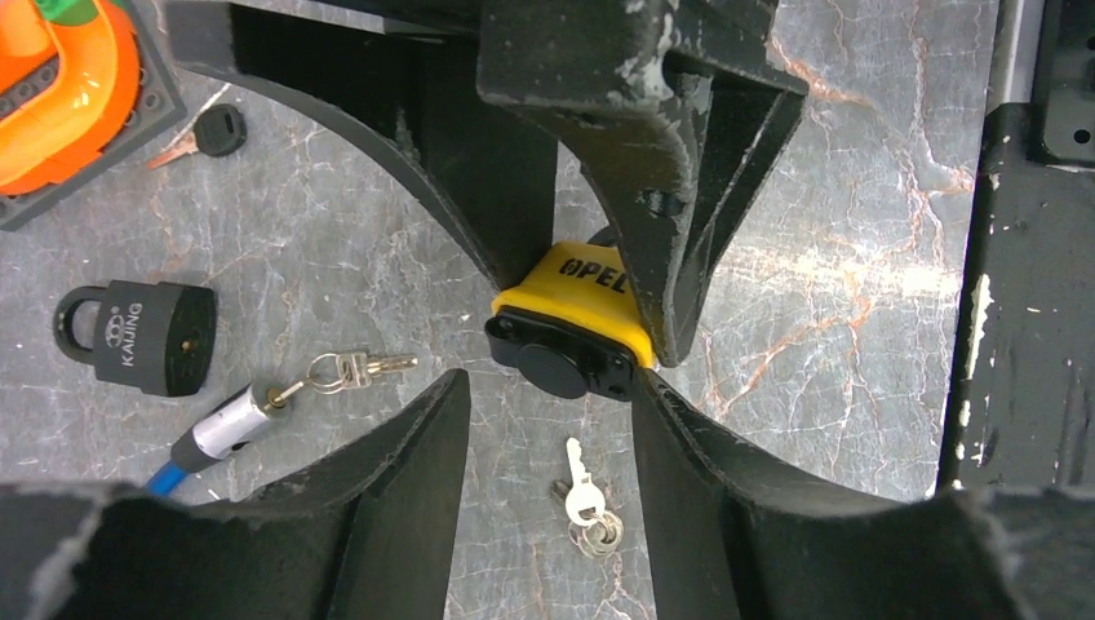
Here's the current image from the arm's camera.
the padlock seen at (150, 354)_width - 5.0 cm
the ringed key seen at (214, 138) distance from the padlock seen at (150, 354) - 11.7 cm
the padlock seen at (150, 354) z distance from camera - 27.1 cm
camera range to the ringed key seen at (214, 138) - 29.6 cm
